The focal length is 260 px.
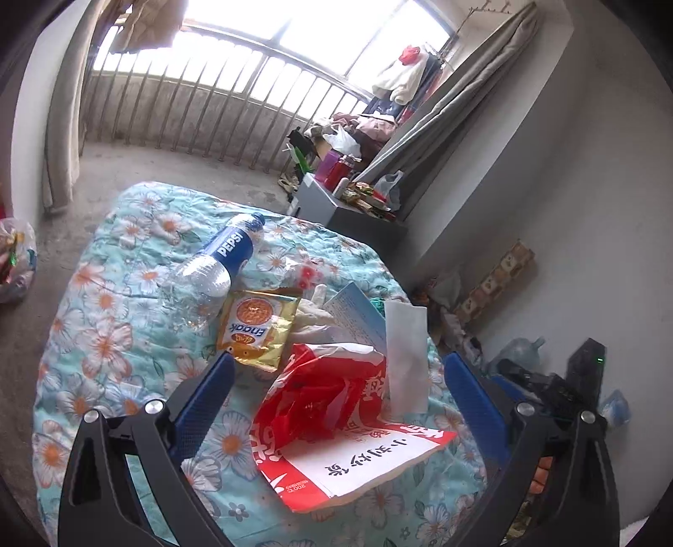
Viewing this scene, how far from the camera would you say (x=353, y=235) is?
1.265m

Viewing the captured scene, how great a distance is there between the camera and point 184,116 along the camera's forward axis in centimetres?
145.6

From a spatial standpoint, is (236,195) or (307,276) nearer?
(307,276)

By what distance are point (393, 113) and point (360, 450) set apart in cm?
215.8

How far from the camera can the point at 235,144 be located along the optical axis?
184.5cm

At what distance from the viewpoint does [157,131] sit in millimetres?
1424

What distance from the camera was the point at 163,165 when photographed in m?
1.395

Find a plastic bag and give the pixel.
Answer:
(12, 261)

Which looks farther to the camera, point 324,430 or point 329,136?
point 329,136

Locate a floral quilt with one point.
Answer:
(105, 337)

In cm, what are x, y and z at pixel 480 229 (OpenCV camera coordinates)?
(97.9, -36.8, 154.4)

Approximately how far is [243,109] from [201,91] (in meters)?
0.400

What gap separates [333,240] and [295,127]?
6.274 feet

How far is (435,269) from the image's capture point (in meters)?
1.640

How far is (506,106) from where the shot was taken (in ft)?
3.293

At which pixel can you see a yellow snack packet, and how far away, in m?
(256, 326), 0.269 m

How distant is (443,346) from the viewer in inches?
58.48

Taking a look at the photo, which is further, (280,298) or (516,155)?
(516,155)

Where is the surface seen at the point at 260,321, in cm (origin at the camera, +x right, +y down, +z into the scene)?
(-8.3, 4.2, 27.3)

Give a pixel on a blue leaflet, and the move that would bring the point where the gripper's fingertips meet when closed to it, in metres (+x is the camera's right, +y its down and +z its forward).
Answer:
(353, 316), offset (0.023, 0.009, 0.217)

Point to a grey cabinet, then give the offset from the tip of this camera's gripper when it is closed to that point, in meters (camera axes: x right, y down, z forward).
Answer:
[337,211], offset (0.001, -0.351, 0.970)

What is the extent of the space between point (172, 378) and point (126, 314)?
0.092 metres

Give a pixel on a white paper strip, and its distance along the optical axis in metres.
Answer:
(406, 353), 0.315 metres
